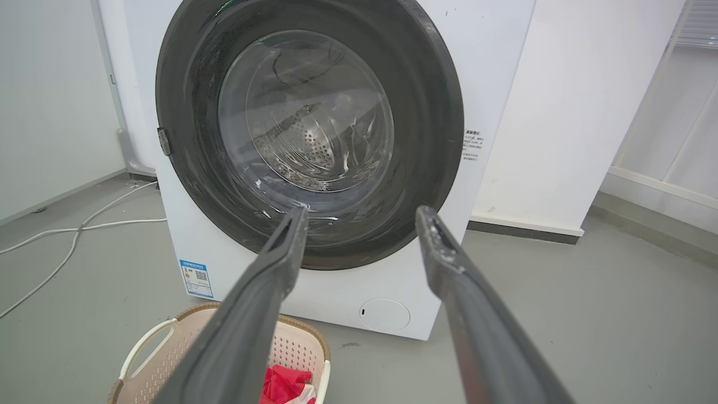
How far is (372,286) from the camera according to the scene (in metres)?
0.592

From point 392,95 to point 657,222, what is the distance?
1.630 m

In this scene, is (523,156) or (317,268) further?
(523,156)

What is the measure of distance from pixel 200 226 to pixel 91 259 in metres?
0.569

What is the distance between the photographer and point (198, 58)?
0.412 metres

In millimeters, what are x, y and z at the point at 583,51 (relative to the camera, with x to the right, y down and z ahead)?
(698, -454, 823)

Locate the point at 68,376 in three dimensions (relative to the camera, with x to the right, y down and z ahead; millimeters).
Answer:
(-588, 363, 525)

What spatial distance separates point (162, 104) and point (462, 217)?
537 millimetres

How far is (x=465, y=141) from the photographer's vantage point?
16.84 inches

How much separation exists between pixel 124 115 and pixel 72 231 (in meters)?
0.536

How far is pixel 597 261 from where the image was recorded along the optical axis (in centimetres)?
103.7

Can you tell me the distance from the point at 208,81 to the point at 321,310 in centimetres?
52.1

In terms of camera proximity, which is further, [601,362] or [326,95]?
[601,362]

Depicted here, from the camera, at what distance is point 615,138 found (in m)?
0.918

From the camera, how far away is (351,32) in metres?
0.359

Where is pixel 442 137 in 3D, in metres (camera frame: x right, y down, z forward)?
(0.117, -0.083, 0.376)

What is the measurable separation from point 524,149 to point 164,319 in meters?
1.218

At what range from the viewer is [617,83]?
0.844 m

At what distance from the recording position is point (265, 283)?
83mm

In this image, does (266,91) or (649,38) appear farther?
(649,38)

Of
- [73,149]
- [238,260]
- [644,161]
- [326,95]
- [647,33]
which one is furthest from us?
[644,161]

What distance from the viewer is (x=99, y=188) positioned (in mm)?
1213

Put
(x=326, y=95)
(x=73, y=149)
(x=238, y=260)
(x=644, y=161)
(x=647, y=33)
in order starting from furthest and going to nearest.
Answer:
(x=644, y=161) > (x=73, y=149) > (x=647, y=33) > (x=238, y=260) > (x=326, y=95)
